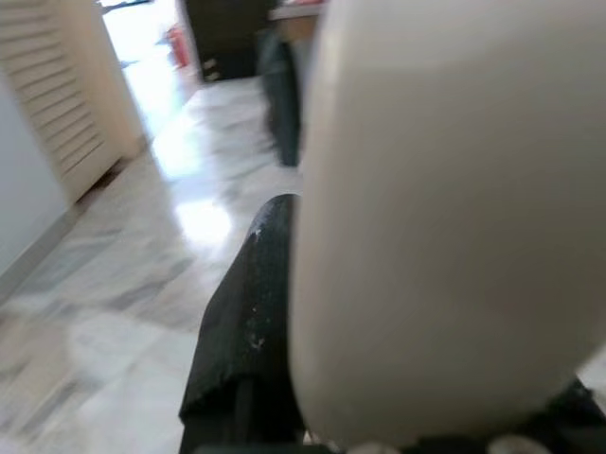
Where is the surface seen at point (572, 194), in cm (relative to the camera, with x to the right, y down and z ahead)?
(3.6, -0.4, 5.1)

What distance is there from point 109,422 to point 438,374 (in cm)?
105.5

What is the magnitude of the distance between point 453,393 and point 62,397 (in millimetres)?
1179

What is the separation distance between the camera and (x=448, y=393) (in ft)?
0.212

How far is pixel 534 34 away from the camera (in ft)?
0.163

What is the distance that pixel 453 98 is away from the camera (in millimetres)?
50

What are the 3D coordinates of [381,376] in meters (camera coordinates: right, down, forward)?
(0.013, 0.027, 0.065)

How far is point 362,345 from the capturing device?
0.210 ft

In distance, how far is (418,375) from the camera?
64 millimetres

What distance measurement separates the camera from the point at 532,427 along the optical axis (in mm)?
65

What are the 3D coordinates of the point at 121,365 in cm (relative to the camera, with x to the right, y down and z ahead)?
(-48.8, 38.7, 102.3)

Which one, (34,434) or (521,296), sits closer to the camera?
(521,296)

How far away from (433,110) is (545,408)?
5.4 centimetres

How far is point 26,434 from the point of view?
89.9 centimetres

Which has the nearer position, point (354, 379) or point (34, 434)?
point (354, 379)

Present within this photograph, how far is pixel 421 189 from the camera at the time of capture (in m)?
0.054

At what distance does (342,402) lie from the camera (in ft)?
0.227
